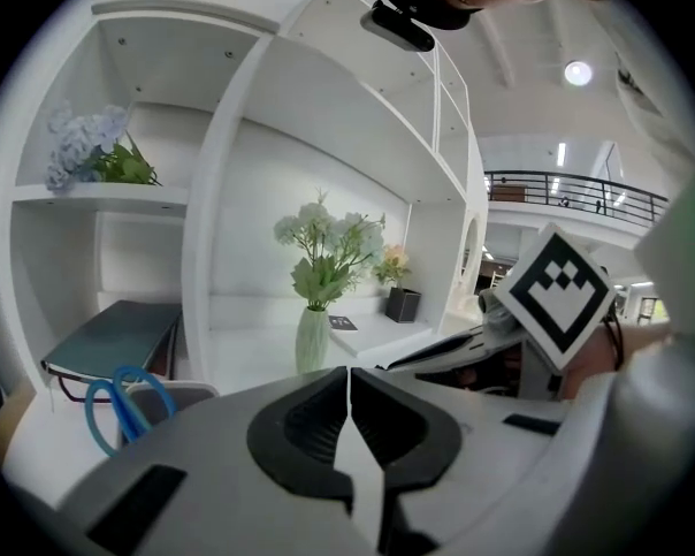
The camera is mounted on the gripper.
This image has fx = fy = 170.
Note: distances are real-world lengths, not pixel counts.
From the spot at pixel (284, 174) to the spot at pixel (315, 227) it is 11in.
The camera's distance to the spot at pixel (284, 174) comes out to 15in.
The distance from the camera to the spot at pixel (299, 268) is 9in.
